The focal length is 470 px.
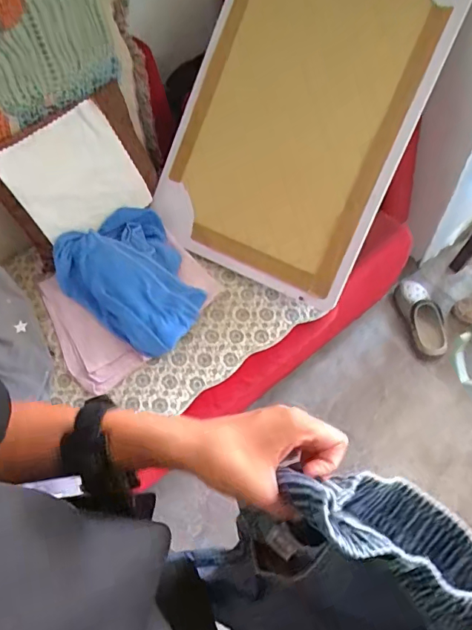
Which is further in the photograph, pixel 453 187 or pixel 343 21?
pixel 453 187

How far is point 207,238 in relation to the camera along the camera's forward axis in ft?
4.032

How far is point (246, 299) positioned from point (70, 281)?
0.425m

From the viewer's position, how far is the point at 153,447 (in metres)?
0.340

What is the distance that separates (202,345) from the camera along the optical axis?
1.084 m

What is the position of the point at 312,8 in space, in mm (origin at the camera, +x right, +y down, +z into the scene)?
(143, -572, 884)

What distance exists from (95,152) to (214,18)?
45.2cm

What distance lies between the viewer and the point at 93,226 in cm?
113.5

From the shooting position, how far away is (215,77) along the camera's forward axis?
1109mm

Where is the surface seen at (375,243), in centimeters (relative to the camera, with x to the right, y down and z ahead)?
(33.4, -17.2, 113.6)

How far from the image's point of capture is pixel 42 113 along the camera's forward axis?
111.1 cm

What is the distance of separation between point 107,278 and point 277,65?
57.6 centimetres

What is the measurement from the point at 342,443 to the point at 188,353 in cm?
74.5

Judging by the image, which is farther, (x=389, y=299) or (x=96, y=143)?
(x=389, y=299)

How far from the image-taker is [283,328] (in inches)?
43.32

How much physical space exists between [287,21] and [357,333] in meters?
0.897

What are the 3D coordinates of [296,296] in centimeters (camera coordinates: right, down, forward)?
(14.1, -4.2, 110.6)

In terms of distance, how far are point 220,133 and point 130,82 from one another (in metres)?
0.238

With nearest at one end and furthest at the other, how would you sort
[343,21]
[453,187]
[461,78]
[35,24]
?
[343,21] → [35,24] → [461,78] → [453,187]

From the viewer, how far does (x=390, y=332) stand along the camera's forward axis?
145.5 cm

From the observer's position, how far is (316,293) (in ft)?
3.558

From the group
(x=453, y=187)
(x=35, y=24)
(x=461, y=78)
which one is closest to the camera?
(x=35, y=24)

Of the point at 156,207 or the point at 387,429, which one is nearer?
the point at 156,207
